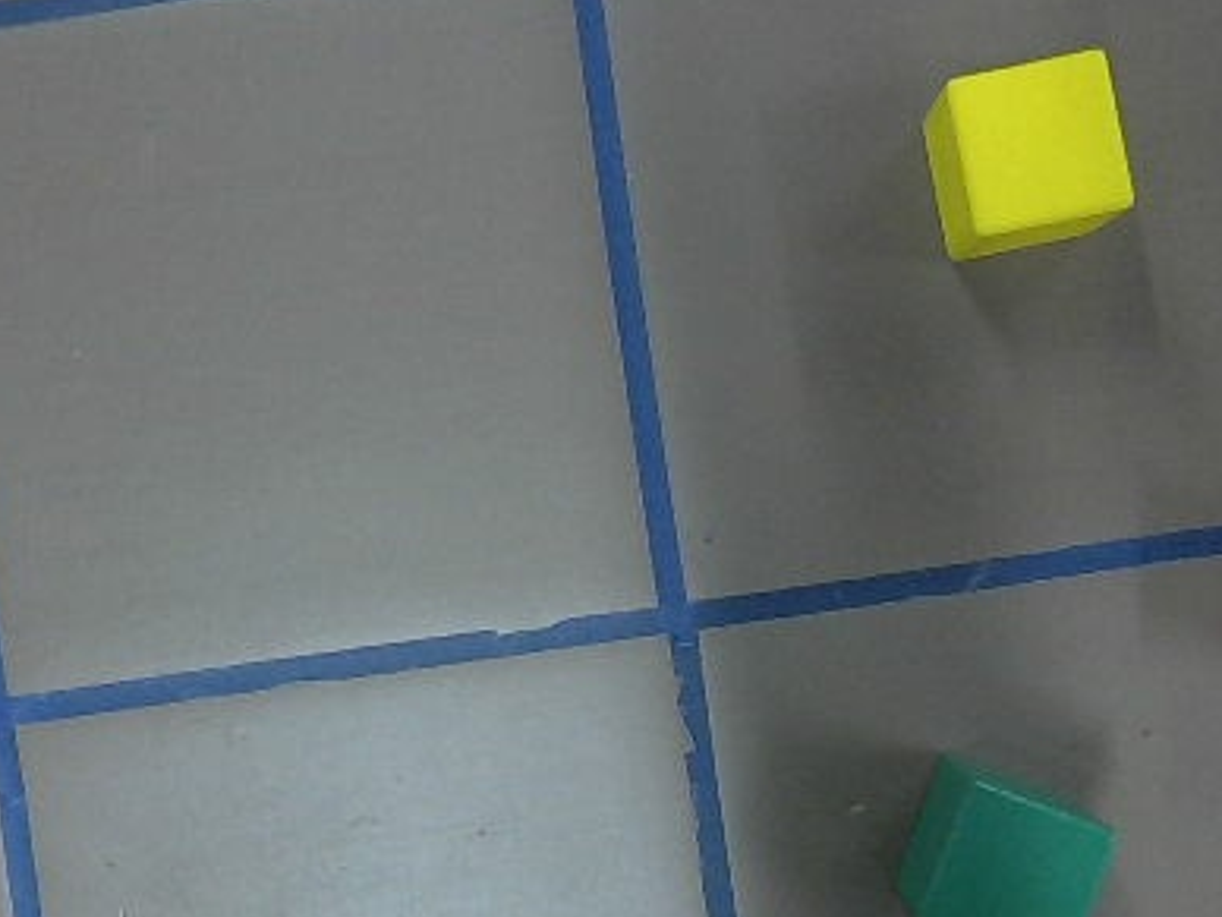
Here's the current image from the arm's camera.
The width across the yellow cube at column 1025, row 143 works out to 5.8 cm.
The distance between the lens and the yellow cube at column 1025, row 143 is 44.3 cm.
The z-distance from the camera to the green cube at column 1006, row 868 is 44.8 cm.
